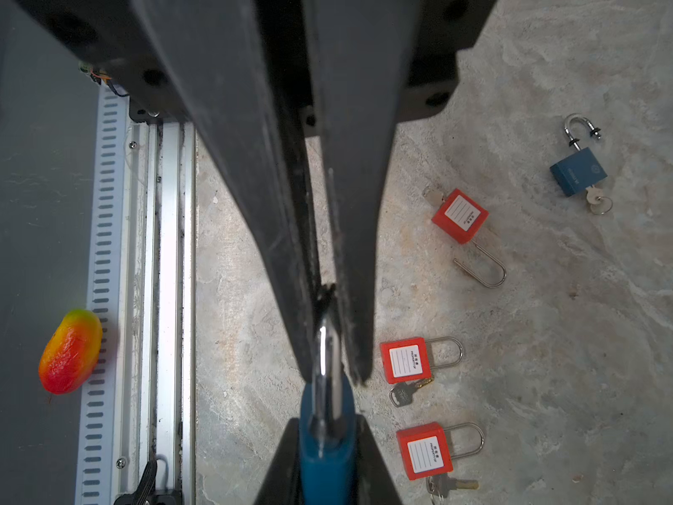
Looking at the red padlock at pixel [427, 458] and the blue padlock at pixel [578, 172], the one lying closer to the gripper's fingertips is the red padlock.
Keeping the gripper fixed, to line up with it the key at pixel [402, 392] would have to be pushed in this view to the left.
Looking at the image, the key is positioned relative to the blue padlock at pixel [578, 172] in this vertical direction: down.
